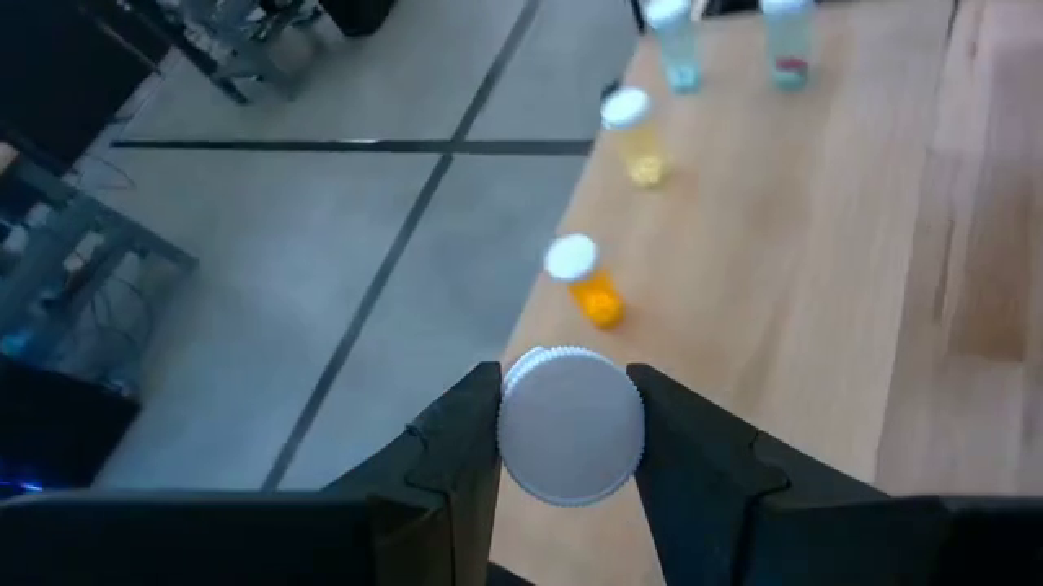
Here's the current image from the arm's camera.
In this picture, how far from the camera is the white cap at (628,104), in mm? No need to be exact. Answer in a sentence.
The distance from the camera to the white cap at (628,104) is 295 mm.
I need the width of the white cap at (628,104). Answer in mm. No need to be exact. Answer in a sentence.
The span of the white cap at (628,104) from edge to edge is 27 mm.
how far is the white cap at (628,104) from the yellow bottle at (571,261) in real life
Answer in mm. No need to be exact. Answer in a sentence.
The distance separating the yellow bottle at (571,261) and the white cap at (628,104) is roughly 104 mm.
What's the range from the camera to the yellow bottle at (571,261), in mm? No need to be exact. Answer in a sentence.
The distance between the lens and the yellow bottle at (571,261) is 257 mm.
